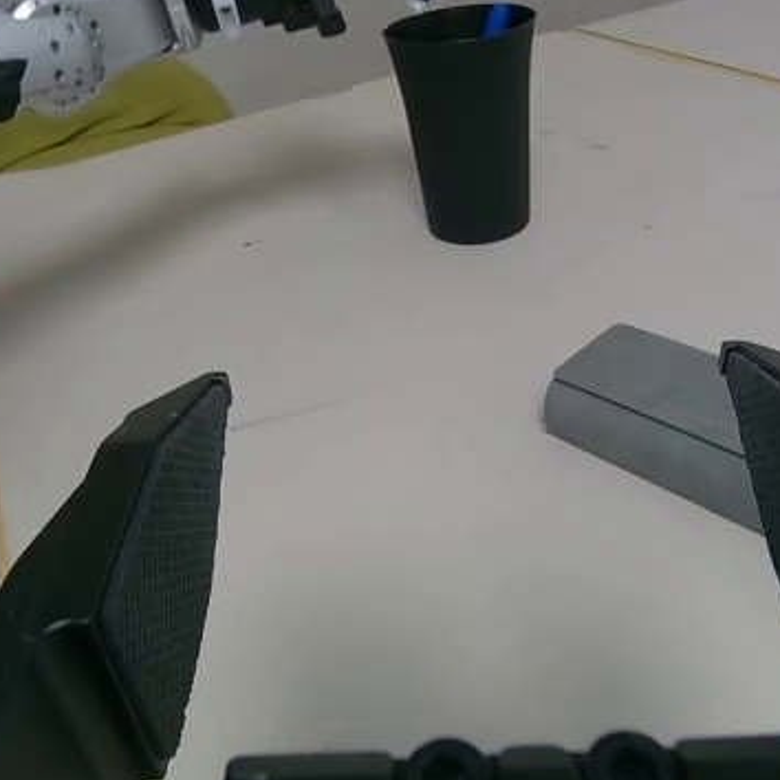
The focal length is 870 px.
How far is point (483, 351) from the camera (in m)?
0.408
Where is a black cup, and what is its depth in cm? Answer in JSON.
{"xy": [459, 58], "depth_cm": 44.6}
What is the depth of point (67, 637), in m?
0.080
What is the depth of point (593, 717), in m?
0.241
